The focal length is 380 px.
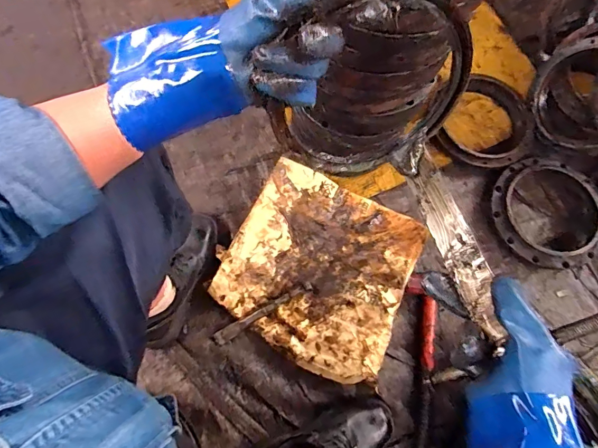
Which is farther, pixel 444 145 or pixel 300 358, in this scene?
pixel 444 145

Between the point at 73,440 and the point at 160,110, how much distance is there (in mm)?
233

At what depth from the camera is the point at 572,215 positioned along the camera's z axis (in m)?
0.793

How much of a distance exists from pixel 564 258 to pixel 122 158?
81.5cm

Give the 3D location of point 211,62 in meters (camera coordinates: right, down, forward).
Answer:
(-0.068, -0.127, 0.294)

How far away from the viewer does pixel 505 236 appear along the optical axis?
30.80 inches

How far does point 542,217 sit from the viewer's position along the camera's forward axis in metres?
0.809

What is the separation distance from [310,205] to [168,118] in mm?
499

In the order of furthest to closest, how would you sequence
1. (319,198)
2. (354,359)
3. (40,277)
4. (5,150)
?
(319,198) > (354,359) > (40,277) > (5,150)

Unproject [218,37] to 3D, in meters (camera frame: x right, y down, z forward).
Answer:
(-0.061, -0.142, 0.284)

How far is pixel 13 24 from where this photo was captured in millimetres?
995

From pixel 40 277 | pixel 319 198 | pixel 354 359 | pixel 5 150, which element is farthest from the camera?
pixel 319 198

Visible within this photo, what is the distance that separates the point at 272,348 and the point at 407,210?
0.401 m

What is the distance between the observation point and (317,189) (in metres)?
0.801

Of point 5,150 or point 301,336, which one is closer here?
point 5,150

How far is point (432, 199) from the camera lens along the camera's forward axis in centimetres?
38.4

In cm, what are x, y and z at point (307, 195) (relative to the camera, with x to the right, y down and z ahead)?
(1.9, -6.1, 80.1)

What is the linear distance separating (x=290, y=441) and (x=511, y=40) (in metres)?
1.028

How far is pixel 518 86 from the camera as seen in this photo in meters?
0.891

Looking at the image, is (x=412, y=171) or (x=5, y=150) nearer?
(x=5, y=150)

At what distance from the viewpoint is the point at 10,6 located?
1.004 meters

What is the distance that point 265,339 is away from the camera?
0.755m

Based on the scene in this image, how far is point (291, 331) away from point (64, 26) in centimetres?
98.3
